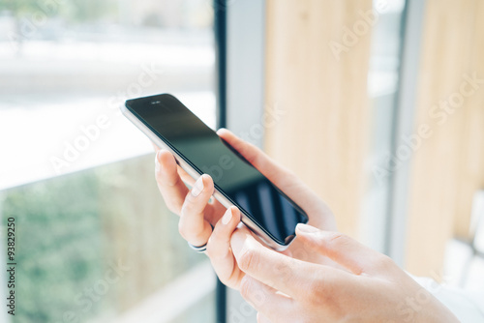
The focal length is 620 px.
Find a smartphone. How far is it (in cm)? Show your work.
Position in the image: (218, 165)
Opposite edges: (138, 98), (293, 233)
Size in the image = √((293 − 138)² + (233 − 98)²) = 206 px
Real size ≈ 12.7 cm
Depth = focal length × real size ÷ size in the image = 620 × 12.7 ÷ 206 = 38.2 cm
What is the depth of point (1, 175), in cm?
36.9
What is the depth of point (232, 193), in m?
0.381
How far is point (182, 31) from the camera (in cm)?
48.3
